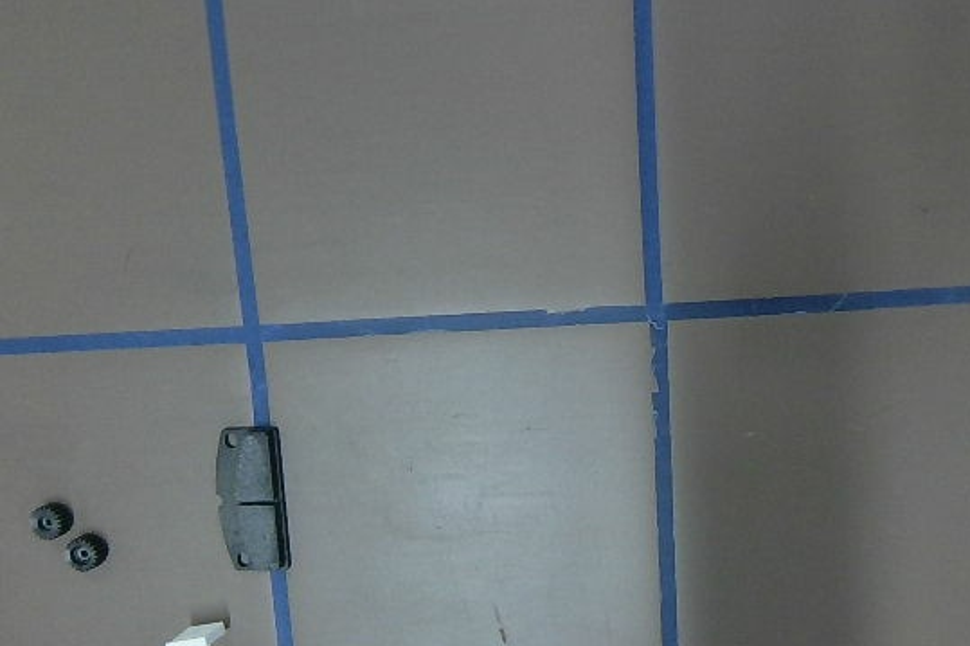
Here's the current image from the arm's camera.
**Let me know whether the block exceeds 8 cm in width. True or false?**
False.

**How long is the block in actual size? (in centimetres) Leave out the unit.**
8.9

